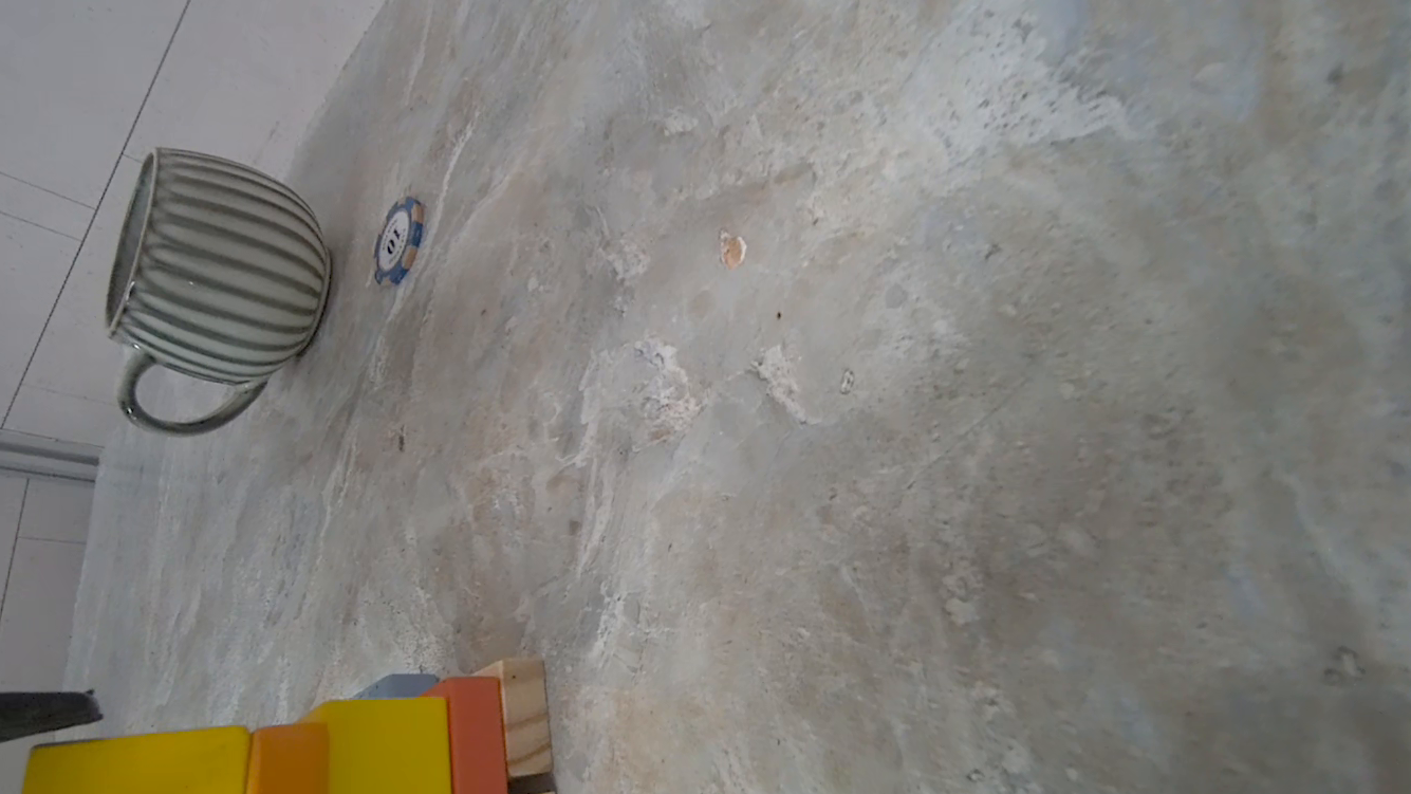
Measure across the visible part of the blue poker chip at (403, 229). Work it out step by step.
Actual size ~ 3.9 cm
Edge pixels: (383, 283), (416, 199)
Apparent size = sqrt((416 - 383)**2 + (283 - 199)**2) = 90 px
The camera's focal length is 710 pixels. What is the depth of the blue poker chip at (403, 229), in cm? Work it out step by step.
Distance from the camera = focal length * actual size / apparent size = 710 * 3.9 / 90 = 30.8 cm
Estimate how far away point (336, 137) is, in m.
0.417
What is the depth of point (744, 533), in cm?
17.0
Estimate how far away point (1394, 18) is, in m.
0.108
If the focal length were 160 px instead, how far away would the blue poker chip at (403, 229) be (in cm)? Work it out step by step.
Distance from the camera = focal length * actual size / apparent size = 160 * 3.9 / 90 = 6.9 cm
